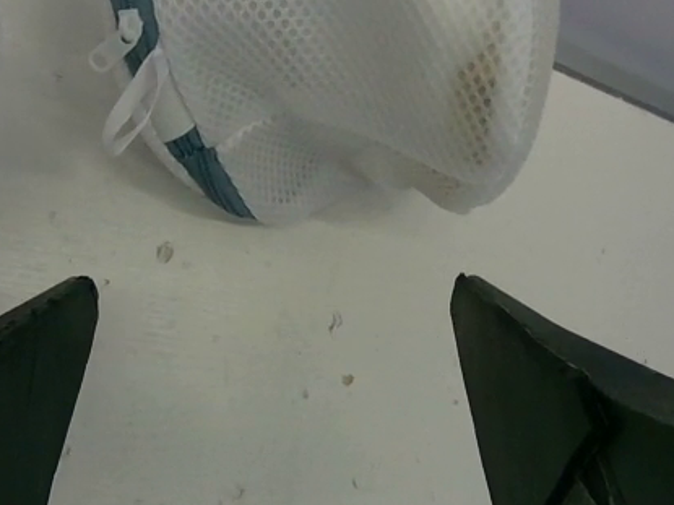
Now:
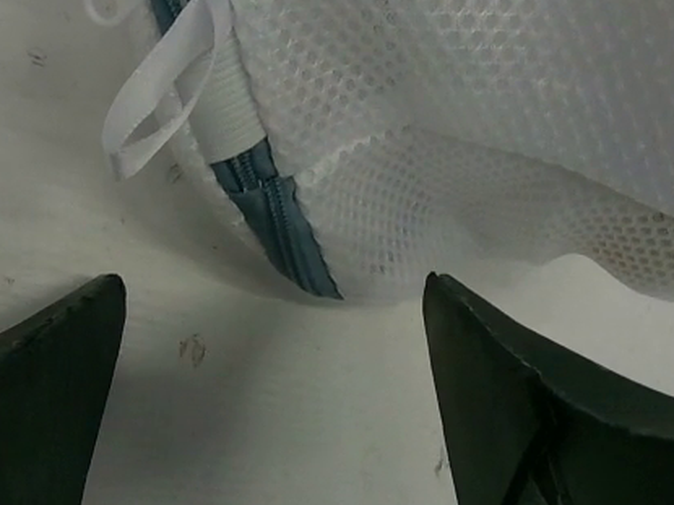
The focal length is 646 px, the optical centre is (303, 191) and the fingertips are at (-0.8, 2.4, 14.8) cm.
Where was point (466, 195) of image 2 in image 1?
[336, 152]
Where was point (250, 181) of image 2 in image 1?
[189, 151]
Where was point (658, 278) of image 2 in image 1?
[445, 200]
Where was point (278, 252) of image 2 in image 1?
[210, 192]
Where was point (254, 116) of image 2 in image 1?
[186, 115]
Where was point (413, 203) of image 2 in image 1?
[301, 158]
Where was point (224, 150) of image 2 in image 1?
[171, 134]
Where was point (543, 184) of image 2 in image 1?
[366, 145]
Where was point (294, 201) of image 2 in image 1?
[216, 161]
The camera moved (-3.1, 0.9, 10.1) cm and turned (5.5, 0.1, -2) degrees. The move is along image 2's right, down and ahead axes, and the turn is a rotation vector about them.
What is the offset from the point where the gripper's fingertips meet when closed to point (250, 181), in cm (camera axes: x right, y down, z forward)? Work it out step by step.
In image 1: (189, 151)
Lens distortion: small
Corrected for the turn = (189, 151) rotated by (-5.5, -0.1, 2) degrees = (188, 209)
Disparity in x = 188 - 250 = -62 px
Pixels from centre = 188 - 303 = -115 px
Depth = (focal length * move right - pixels from centre * move ahead) / disparity = (646 * (-3.1) - (-115) * 10.1) / (-62) = (-2002.6 - (-1161.5)) / (-62) = -841.1 / (-62) = 13.6 cm
Right of the camera = (x - centre x) * depth / focal length = (250 - 303) * 13.6 / 646 = -1.1 cm
Down from the camera = (y - centre y) * depth / focal length = (181 - 191) * 13.6 / 646 = -0.2 cm
Offset = (right, down, depth) - fingertips = (-1.1, -0.2, 13.6) - (-0.8, 2.4, 14.8) = (-0.3, -2.6, -1.2) cm
Between the fingers? no
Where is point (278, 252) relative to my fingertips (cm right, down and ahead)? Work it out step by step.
In image 1: (210, 192)
Lens distortion: small
Corrected for the turn = (210, 192) rotated by (-5.5, -0.1, 2) degrees = (207, 251)
Disparity in x = 207 - 278 = -71 px
Pixels from centre = 207 - 303 = -96 px
Depth = (focal length * move right - pixels from centre * move ahead) / disparity = (646 * (-3.1) - (-96) * 10.1) / (-71) = (-2002.6 - (-969.6)) / (-71) = -1033 / (-71) = 14.5 cm
Right of the camera = (x - centre x) * depth / focal length = (278 - 303) * 14.5 / 646 = -0.6 cm
Down from the camera = (y - centre y) * depth / focal length = (252 - 191) * 14.5 / 646 = 1.4 cm
Offset = (right, down, depth) - fingertips = (-0.6, 1.4, 14.5) - (-0.8, 2.4, 14.8) = (0.2, -1.0, -0.3) cm
Between the fingers? maybe
